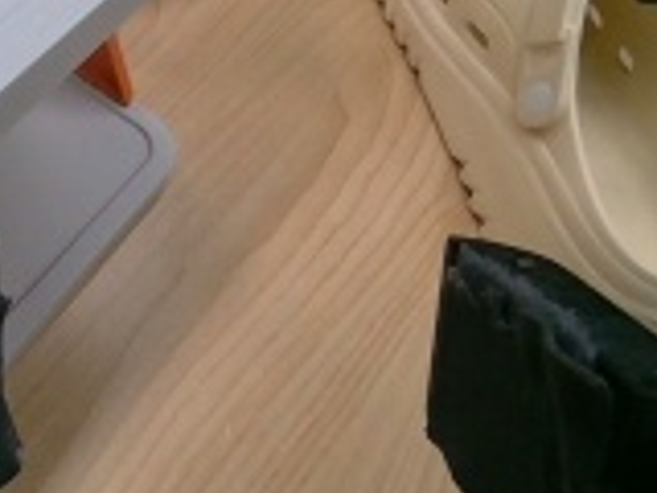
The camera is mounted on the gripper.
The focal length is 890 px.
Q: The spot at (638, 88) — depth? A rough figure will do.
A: 0.45 meters
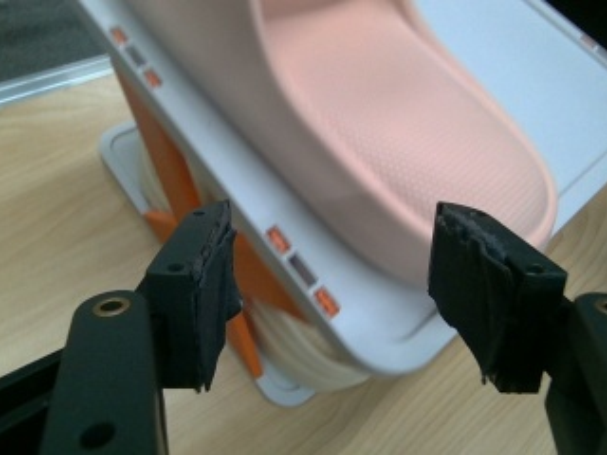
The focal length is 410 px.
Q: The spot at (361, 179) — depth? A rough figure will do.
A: 0.13 meters
